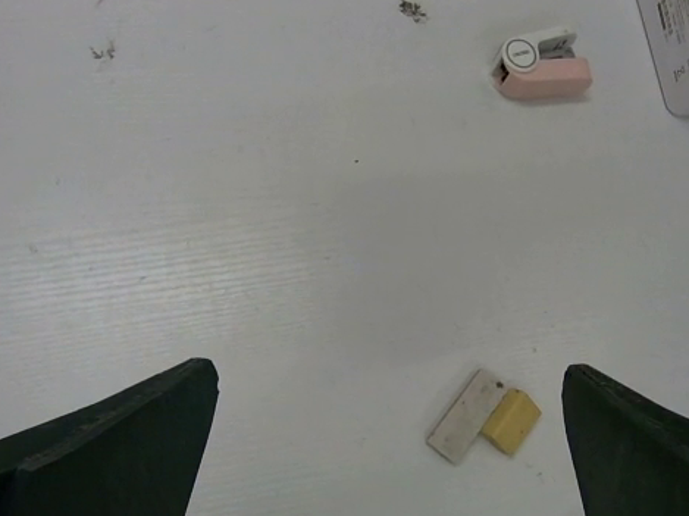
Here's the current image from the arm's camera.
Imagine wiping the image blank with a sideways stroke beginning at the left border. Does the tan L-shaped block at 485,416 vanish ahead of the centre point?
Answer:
no
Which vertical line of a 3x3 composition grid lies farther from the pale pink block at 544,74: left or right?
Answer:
left
